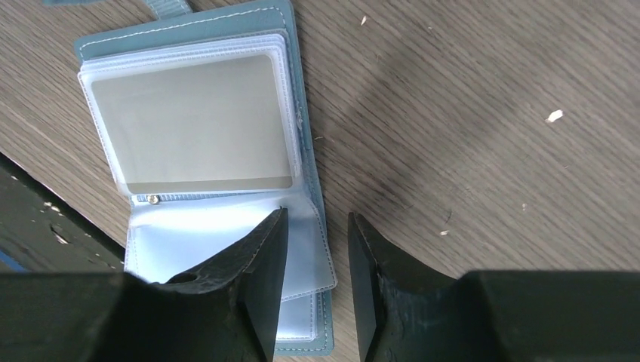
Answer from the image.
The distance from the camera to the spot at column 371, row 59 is 0.128 m.
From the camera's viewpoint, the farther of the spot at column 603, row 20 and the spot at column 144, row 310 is the spot at column 603, row 20.
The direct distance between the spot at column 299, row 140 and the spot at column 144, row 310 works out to 0.108 m.
